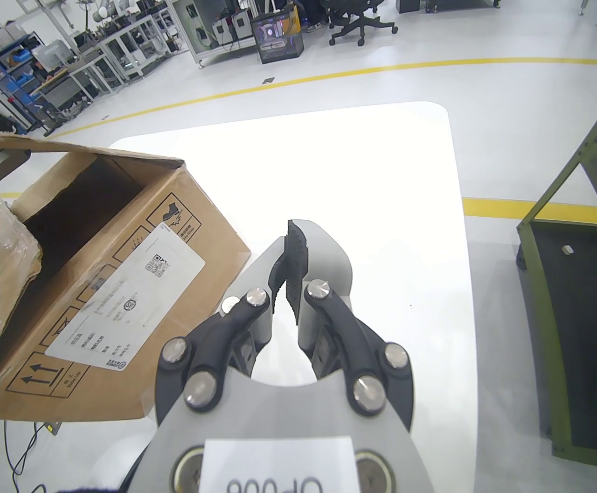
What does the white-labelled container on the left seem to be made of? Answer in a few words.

Brown cardboard

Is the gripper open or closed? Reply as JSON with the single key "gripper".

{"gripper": "closed"}

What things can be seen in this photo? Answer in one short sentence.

A gripper, an open box with a white label, a white table, a green-framed cart, an office chair and some workbenches are in view.

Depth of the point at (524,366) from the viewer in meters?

0.601 m

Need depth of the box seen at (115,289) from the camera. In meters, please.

0.190 m

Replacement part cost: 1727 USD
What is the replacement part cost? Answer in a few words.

1727 USD

